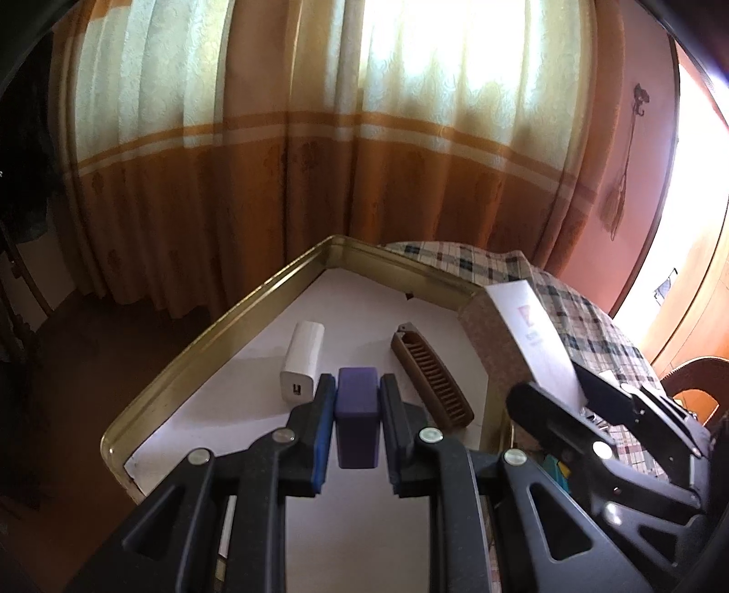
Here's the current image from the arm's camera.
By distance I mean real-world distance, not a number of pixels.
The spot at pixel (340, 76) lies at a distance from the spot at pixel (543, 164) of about 20 inches.
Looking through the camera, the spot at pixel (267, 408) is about 7 inches away.
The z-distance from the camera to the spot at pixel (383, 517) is 5 inches.
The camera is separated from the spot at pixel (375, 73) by 17 inches.
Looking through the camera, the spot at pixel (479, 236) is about 24 inches away.
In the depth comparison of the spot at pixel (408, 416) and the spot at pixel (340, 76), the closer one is the spot at pixel (408, 416).
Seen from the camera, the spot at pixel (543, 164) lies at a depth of 20 inches.
